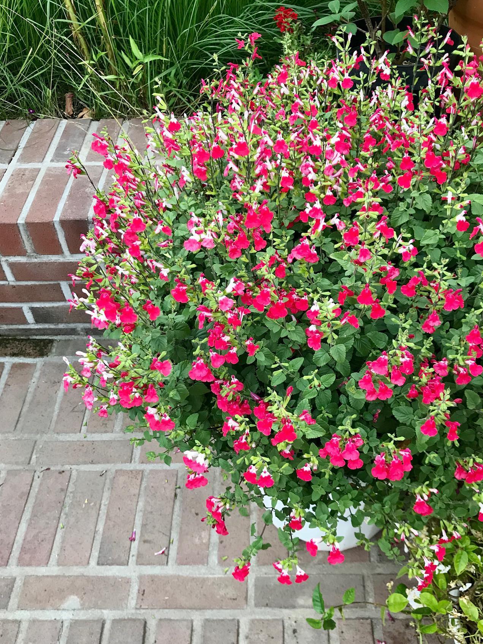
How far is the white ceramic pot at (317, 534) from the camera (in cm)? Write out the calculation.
Edge pixels: (271, 515), (379, 530)
True span: about 32.2 cm
Span in pixels = sqrt((379 - 271)^2 + (530 - 515)^2) = 109 px
Focal length: about 580 px
Depth = focal length * true span / span in pixels = 580 * 32.2 / 109 = 171.3 cm
